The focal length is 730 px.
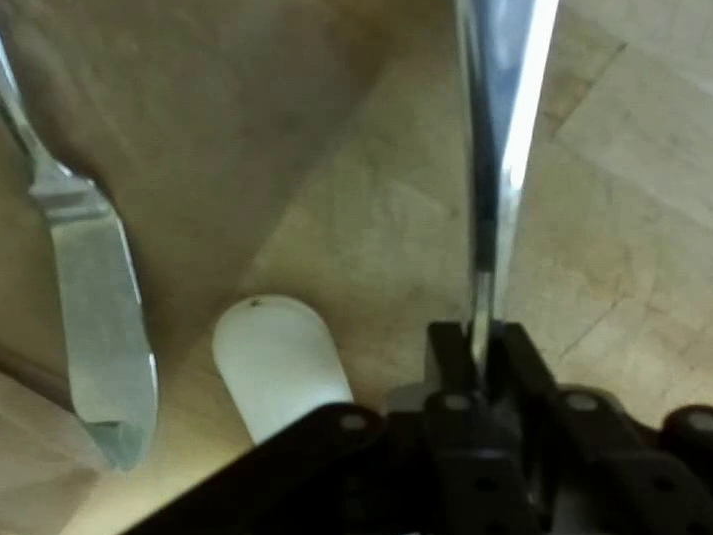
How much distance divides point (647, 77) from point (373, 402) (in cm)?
10.6

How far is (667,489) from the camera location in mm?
97

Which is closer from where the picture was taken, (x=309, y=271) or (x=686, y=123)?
(x=686, y=123)

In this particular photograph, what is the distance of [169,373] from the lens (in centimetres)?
19.7

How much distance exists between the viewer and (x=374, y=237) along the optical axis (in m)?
0.17

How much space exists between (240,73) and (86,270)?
63mm

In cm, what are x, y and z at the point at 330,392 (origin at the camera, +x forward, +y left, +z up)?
(18.7, 0.7, -3.2)

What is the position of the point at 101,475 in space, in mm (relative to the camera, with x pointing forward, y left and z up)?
(222, 79, -64)

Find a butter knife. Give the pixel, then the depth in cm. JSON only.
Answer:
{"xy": [97, 293], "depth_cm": 17.7}

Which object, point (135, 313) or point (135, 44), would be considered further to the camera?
point (135, 313)

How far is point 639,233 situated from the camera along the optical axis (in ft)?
0.54

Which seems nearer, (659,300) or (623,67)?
(623,67)

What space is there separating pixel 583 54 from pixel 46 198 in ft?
0.39

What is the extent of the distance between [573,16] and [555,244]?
51mm

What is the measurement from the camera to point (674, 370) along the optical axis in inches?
7.43

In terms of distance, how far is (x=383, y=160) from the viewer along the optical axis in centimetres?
15.8

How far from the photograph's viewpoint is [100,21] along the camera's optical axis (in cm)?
14.3

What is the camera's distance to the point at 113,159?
0.16 meters
